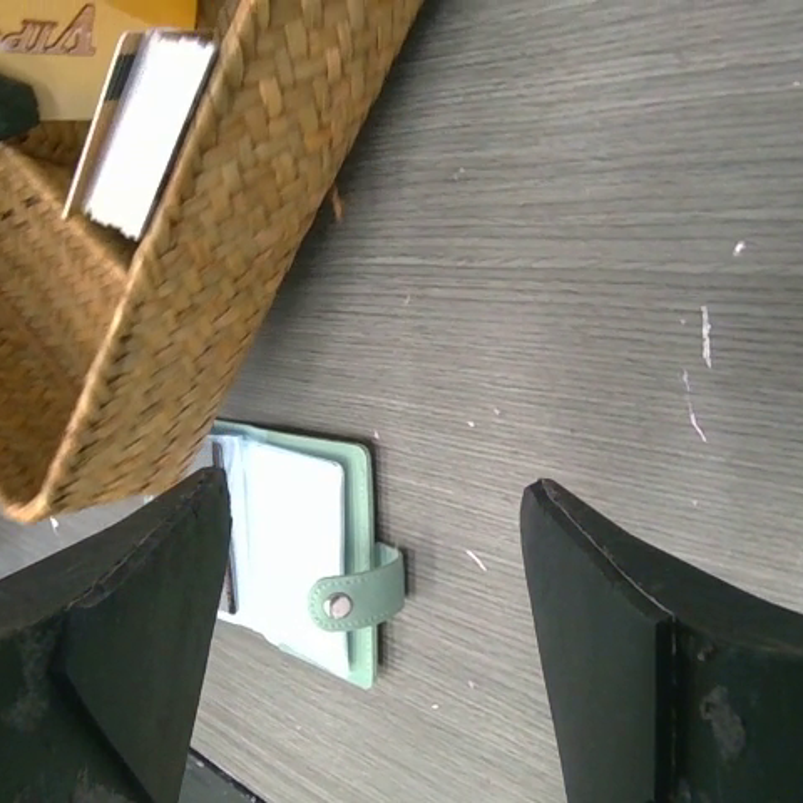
Which way should I jog the tool to line it up with the woven brown rectangular tray at pixel (72, 335), left or right?
left
how far till the fingertips are even with the woven brown rectangular tray at pixel (72, 335)
(in inches) Digits only.
5.8
